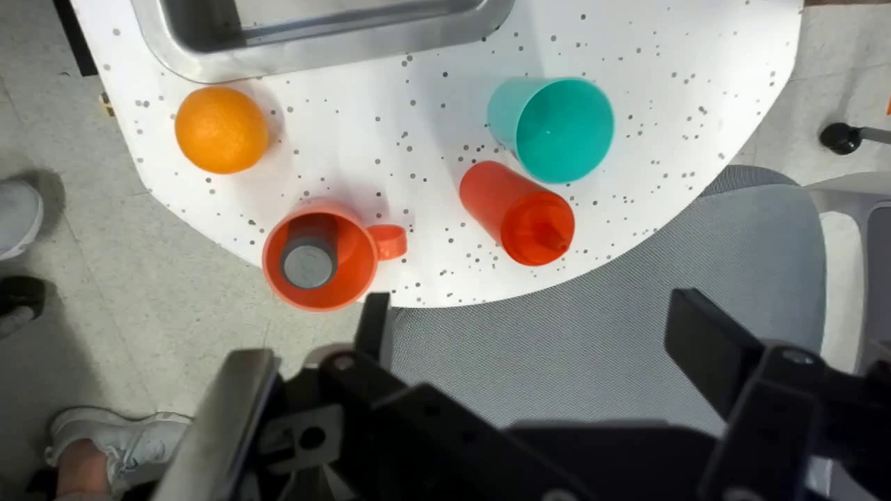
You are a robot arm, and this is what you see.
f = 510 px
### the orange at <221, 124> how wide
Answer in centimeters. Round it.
The orange at <221, 124>: about 4 centimeters.

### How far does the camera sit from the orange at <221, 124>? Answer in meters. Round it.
Roughly 0.23 meters.

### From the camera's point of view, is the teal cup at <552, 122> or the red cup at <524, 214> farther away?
My answer is the teal cup.

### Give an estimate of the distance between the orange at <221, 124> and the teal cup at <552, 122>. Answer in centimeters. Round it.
My estimate is 16 centimeters.

